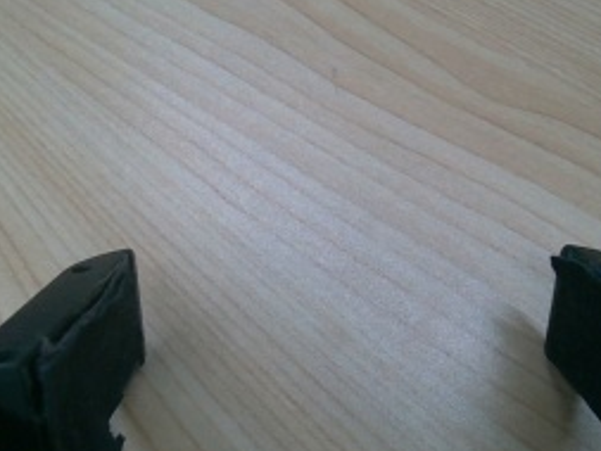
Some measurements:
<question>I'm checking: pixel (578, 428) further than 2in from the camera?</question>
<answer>Yes</answer>
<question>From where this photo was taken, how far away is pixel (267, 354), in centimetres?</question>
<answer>10.1cm</answer>
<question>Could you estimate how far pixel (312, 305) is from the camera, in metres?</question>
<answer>0.106m</answer>
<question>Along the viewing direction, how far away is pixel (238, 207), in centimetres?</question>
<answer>11.8cm</answer>
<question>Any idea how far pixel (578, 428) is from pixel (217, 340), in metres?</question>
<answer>0.070m</answer>
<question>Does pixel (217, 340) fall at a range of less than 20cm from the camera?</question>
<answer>Yes</answer>
